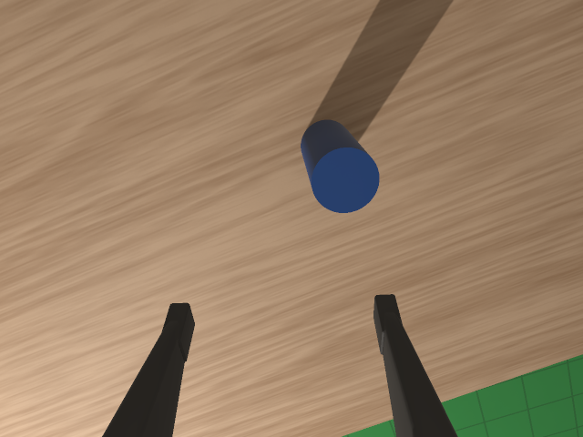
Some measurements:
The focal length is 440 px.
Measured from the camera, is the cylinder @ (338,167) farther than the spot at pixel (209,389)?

No.

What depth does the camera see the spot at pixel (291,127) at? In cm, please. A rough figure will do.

Around 24cm.

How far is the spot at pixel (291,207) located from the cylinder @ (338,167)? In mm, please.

They're about 80mm apart.

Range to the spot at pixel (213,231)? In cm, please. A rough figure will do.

The camera is 26cm from the spot at pixel (213,231).

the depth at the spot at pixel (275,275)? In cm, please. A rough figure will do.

Maybe 27cm.

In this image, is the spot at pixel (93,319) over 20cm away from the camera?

Yes.

